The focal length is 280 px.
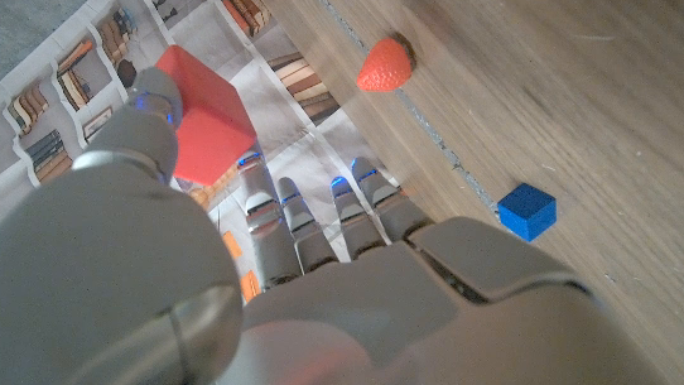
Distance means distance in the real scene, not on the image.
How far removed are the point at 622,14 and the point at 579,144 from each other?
68 mm

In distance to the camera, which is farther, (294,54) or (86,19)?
(86,19)

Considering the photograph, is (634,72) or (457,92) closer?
(634,72)

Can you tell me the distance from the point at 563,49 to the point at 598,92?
0.080 feet

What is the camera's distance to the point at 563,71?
15.1 centimetres

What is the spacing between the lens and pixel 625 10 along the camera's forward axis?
0.118 meters

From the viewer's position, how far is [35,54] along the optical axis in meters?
0.698

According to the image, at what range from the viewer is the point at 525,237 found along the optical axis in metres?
0.223

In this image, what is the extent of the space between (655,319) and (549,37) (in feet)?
0.615

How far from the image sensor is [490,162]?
9.97 inches

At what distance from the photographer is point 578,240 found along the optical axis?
0.719ft

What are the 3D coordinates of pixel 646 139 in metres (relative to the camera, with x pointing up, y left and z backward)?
(0.022, -0.135, -0.139)

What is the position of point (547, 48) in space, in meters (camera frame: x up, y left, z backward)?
(0.066, -0.101, -0.151)

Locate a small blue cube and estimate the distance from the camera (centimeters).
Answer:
(526, 210), 21.6 centimeters

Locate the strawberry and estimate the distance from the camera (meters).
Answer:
(386, 66), 0.245 meters

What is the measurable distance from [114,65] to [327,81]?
0.561m

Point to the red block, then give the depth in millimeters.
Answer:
(205, 114), 118 millimeters

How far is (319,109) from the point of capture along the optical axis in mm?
605

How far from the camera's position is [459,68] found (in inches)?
8.40

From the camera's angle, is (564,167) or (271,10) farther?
(271,10)
